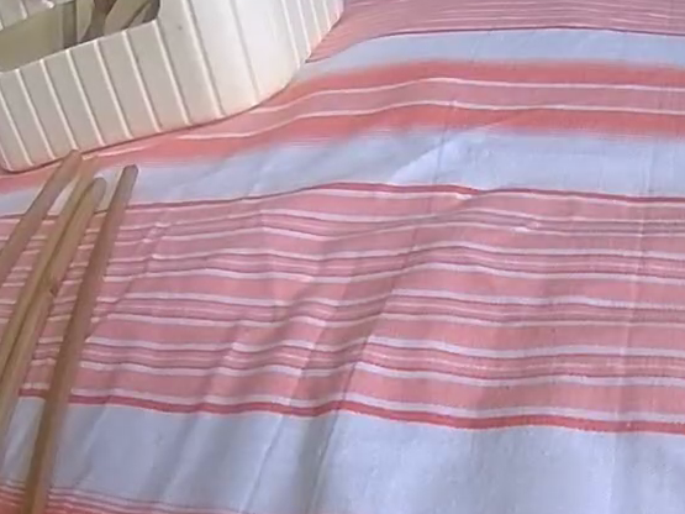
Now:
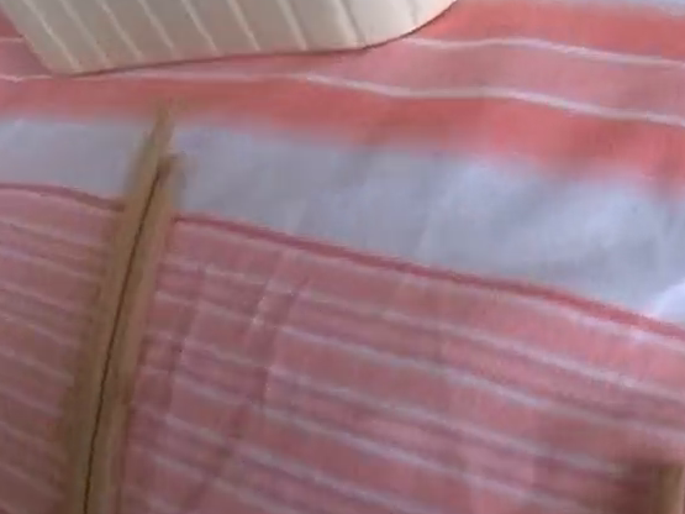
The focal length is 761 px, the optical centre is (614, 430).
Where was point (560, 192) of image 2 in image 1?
[340, 147]
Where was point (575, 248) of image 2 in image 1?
[347, 167]
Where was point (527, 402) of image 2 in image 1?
[312, 234]
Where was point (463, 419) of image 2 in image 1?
[271, 249]
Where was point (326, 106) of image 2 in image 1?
[199, 145]
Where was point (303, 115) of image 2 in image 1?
[184, 152]
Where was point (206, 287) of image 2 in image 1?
[115, 234]
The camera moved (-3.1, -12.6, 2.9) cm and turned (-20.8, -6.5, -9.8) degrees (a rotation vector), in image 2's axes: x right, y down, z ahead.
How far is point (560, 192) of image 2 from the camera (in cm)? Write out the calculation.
Same point in image 1: (340, 147)
Lens distortion: too large to triangulate
Estimated depth: about 15.0 cm
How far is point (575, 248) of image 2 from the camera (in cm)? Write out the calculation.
Same point in image 1: (347, 167)
Lens distortion: too large to triangulate
Estimated depth: about 14.6 cm
